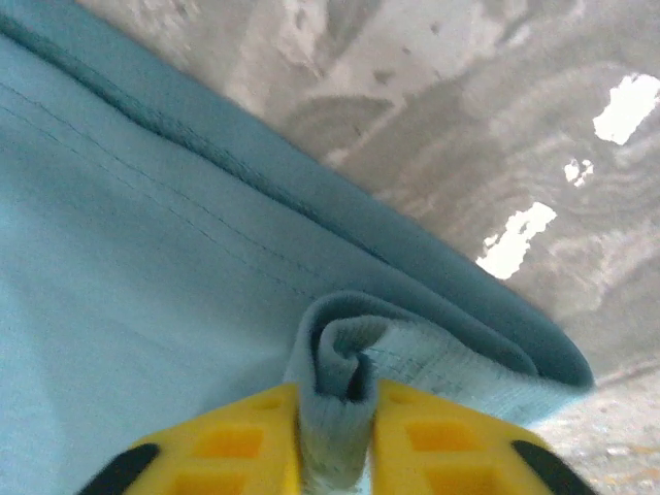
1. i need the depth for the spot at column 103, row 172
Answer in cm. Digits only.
9.9
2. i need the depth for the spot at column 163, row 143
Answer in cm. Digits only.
9.5
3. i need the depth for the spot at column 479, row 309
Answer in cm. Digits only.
10.1
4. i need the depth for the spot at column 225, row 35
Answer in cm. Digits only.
8.3
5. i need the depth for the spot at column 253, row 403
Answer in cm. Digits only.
7.9
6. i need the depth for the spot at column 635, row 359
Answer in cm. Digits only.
10.5
